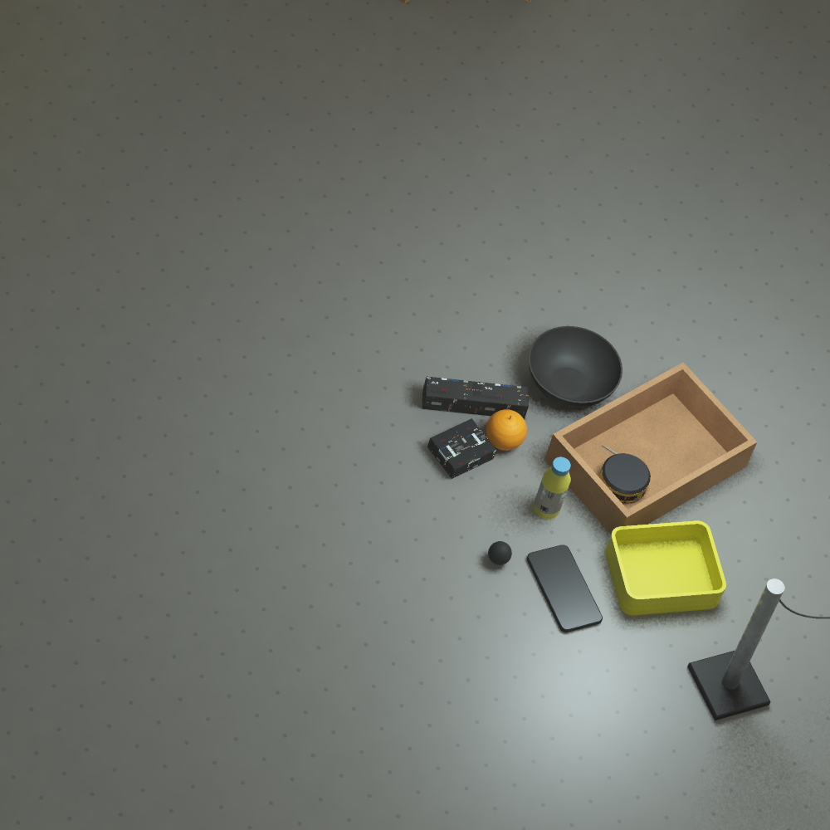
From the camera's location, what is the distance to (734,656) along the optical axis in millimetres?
4868

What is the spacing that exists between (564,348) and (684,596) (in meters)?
0.550

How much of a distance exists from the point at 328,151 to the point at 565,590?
39.72 inches

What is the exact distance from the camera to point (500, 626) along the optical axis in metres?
4.946

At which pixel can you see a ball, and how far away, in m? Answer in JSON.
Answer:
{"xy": [500, 553], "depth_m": 4.988}

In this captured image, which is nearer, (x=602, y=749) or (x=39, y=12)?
(x=602, y=749)

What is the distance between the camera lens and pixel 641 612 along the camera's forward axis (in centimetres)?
499.7

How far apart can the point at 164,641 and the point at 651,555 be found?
851 millimetres

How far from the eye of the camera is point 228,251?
5.318 m

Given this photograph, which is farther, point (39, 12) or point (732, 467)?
point (39, 12)

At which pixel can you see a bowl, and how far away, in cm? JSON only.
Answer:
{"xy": [574, 366], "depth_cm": 528.7}

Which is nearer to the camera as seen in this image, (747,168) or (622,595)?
(622,595)

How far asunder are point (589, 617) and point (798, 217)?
1028 mm

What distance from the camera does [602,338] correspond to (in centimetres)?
526.5

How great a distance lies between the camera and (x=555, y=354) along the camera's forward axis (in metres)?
5.283

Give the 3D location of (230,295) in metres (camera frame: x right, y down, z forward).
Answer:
(-0.324, -0.209, 5.260)

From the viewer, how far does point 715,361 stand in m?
5.352

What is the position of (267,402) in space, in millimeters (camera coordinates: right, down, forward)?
(-253, -22, 5138)

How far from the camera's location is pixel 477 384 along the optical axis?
518.3cm
